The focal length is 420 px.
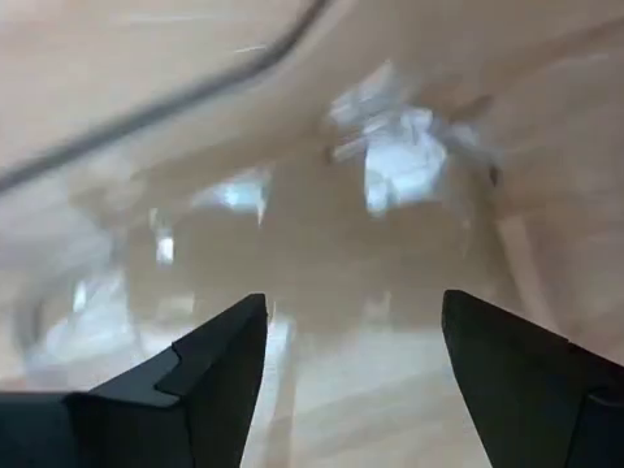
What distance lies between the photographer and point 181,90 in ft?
0.328

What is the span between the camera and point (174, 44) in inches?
3.82

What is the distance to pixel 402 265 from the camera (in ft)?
0.380

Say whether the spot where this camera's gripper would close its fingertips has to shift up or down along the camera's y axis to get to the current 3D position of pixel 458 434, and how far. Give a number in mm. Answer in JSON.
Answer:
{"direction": "down", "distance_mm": 44}

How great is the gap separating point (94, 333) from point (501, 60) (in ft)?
0.426

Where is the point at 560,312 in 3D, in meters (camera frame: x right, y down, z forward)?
(0.072, 0.023, 0.119)

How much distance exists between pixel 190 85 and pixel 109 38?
2.0cm

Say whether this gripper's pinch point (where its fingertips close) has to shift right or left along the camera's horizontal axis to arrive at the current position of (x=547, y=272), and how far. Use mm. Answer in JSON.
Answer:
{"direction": "right", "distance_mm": 54}

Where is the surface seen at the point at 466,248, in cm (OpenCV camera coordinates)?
(4.2, 0.4, 11.5)

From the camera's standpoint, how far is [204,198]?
0.110 metres

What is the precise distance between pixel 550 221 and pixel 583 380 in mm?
62

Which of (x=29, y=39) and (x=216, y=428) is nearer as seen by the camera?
(x=216, y=428)

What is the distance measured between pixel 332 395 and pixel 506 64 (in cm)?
10.3

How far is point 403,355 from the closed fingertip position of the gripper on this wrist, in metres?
0.026

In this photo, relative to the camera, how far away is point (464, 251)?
0.115 metres

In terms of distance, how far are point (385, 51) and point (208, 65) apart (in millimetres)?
42

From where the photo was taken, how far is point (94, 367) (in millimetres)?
123

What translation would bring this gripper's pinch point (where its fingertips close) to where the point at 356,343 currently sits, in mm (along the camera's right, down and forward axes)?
(1, 12, 13)

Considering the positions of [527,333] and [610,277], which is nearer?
[527,333]

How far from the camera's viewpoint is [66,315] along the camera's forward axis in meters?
0.117

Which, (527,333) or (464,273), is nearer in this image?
(527,333)

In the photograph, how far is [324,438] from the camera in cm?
13.0

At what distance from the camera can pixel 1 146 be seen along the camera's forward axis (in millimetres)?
103

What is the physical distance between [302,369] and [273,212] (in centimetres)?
4.8

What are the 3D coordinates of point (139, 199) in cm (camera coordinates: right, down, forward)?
(-4.4, -0.9, 10.9)
